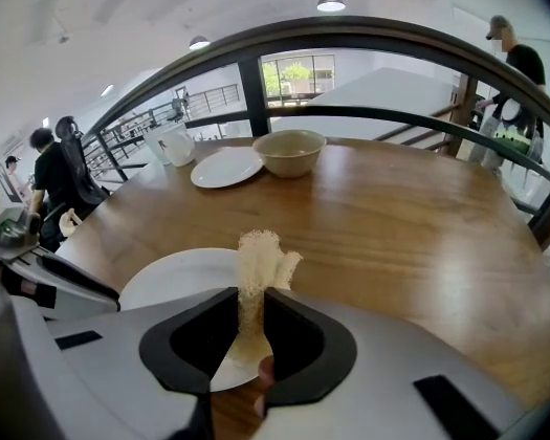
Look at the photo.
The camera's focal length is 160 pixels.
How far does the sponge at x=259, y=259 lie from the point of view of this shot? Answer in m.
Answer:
Close to 0.113 m.
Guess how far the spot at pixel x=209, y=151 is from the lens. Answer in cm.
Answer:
Approximately 38.3 cm.
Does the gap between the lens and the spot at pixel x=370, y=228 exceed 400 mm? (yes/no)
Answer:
no
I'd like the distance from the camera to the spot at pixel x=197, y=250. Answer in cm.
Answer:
15.3 cm, roughly.
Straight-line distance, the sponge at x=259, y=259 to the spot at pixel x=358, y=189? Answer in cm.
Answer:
~18.2 cm
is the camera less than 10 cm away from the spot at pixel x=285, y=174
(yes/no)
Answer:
no
